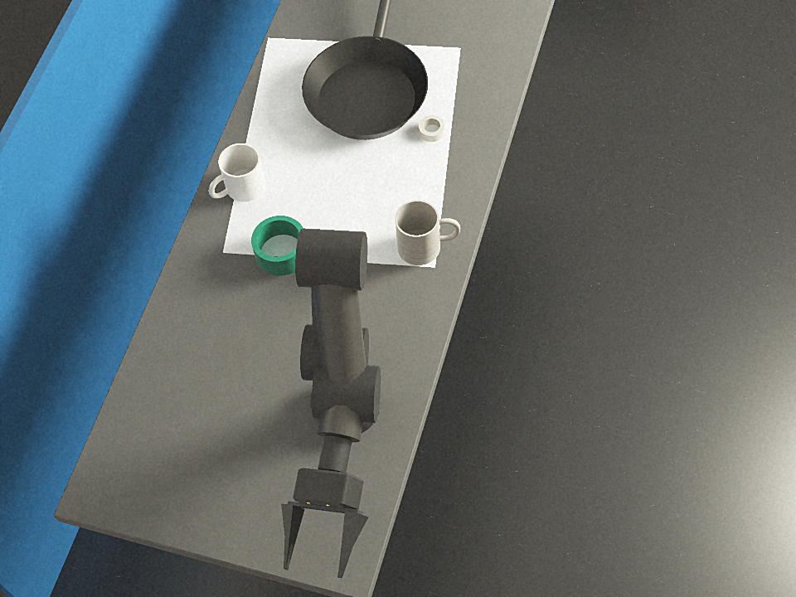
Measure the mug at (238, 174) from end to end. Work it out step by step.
True span ≈ 10.3 cm
Edge pixels: (235, 200), (242, 144)
Span in pixels = sqrt((242 - 235)^2 + (200 - 144)^2) = 56 px
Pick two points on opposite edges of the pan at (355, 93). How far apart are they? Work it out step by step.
True span ≈ 22.4 cm
Edge pixels: (322, 123), (408, 48)
Span in pixels = sqrt((408 - 322)^2 + (123 - 48)^2) = 114 px
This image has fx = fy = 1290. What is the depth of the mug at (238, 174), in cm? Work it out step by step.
Distance from the camera = focal length * true span / span in pixels = 1290 * 10.3 / 56 = 237.3 cm
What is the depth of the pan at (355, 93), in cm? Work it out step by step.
Distance from the camera = focal length * true span / span in pixels = 1290 * 22.4 / 114 = 253.5 cm
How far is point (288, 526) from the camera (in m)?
1.93
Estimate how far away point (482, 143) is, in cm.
241.8
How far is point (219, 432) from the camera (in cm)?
215.2
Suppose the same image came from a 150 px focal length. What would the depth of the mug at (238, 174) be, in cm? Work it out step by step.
Distance from the camera = focal length * true span / span in pixels = 150 * 10.3 / 56 = 27.6 cm
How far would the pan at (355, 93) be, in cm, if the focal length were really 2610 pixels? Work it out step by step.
Distance from the camera = focal length * true span / span in pixels = 2610 * 22.4 / 114 = 512.8 cm
